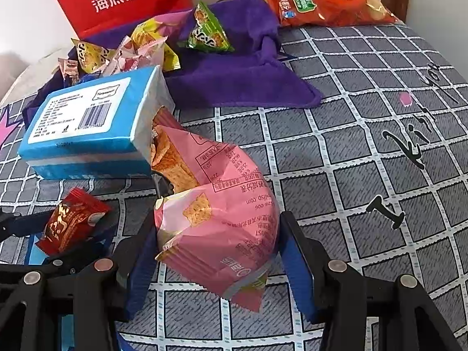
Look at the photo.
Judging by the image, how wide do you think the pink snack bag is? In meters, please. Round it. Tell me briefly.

Width-wise, the pink snack bag comes in at 0.05 m.

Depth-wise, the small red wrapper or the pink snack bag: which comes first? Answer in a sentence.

In this photo, of the small red wrapper and the pink snack bag, the one closer to the camera is the pink snack bag.

